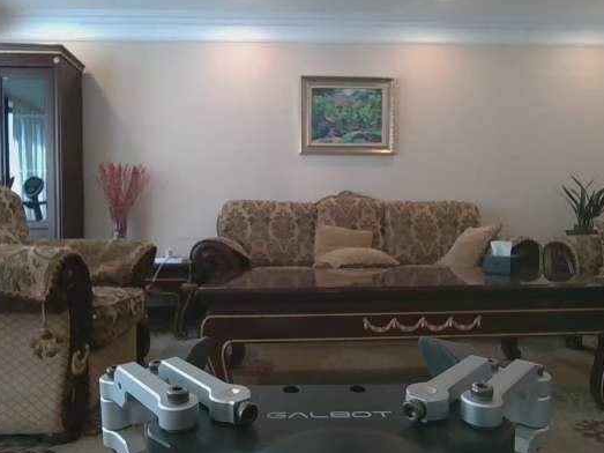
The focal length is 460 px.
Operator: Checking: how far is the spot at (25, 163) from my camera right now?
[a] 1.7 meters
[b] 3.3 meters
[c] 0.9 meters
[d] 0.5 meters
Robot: [b] 3.3 meters
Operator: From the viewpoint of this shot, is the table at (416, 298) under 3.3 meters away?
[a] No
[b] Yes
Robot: [b] Yes
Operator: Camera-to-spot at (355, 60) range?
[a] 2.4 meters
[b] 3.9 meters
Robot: [b] 3.9 meters
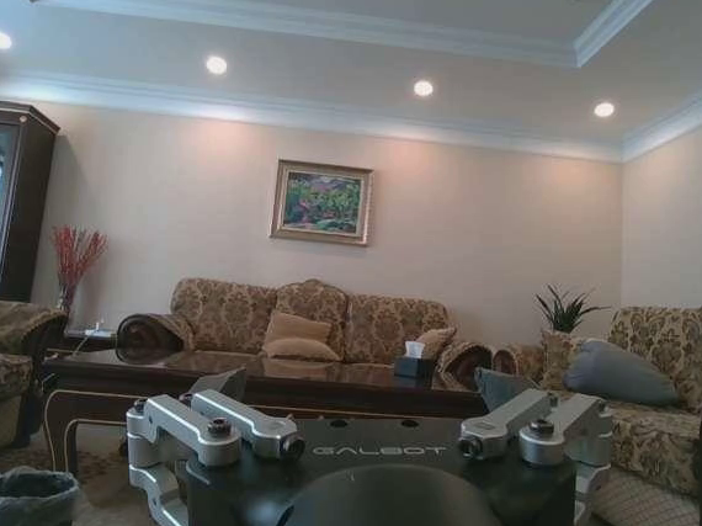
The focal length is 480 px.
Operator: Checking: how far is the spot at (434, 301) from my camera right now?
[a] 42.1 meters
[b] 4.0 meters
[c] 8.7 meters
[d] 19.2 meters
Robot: [b] 4.0 meters
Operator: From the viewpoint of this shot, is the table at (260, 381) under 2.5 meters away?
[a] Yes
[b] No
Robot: [a] Yes
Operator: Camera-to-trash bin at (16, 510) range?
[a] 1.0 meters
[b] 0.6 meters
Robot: [a] 1.0 meters
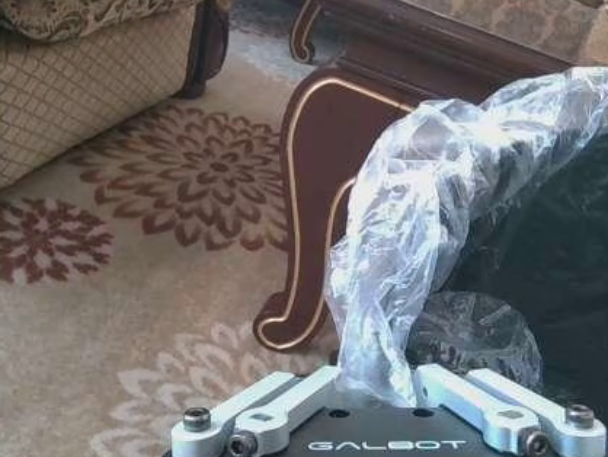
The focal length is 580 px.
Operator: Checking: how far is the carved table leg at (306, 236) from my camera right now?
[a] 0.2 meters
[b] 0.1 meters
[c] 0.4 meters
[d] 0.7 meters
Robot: [d] 0.7 meters
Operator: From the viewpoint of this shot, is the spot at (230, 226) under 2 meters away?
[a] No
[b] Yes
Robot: [b] Yes
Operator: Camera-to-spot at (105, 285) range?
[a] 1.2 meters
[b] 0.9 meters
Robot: [b] 0.9 meters
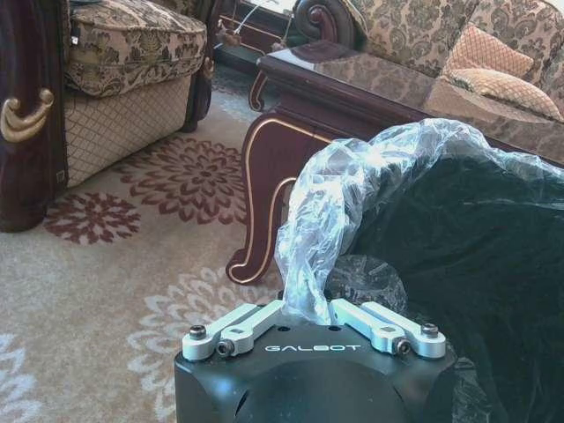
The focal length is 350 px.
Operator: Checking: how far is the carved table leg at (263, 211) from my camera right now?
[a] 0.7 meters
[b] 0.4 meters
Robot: [a] 0.7 meters
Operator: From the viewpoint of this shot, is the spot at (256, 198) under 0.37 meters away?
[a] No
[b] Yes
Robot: [a] No
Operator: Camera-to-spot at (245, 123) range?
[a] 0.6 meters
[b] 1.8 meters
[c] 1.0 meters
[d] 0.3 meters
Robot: [b] 1.8 meters
